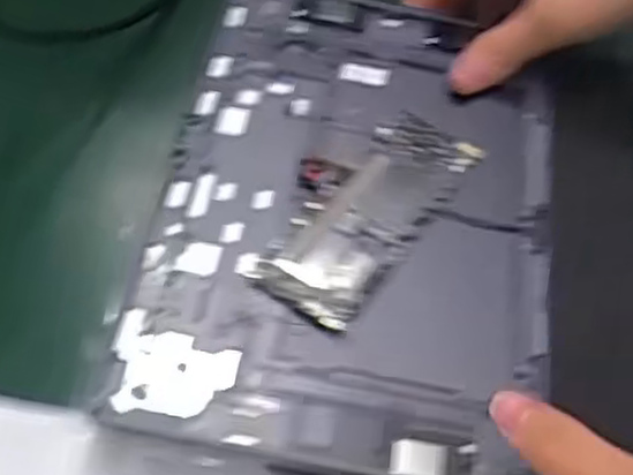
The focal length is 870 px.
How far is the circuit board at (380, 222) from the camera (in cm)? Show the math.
Opposite edges: (420, 117), (299, 314)
Actual size ≈ 10.0 cm
Size in pixels = √((420 − 299)² + (314 − 117)²) = 231 px
Distance from the camera = focal length × actual size / size in pixels = 870 × 10.0 / 231 = 37.7 cm
